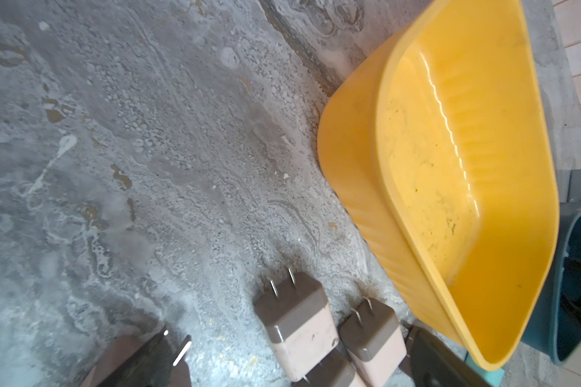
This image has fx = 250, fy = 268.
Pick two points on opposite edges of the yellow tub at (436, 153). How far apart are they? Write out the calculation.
True span ≈ 19.4 cm
Opposite edges: (410, 24), (473, 359)
Span in pixels = √((473 - 410)² + (359 - 24)²) = 341 px
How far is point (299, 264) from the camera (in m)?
0.168
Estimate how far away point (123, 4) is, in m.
0.111
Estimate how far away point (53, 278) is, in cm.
10.6
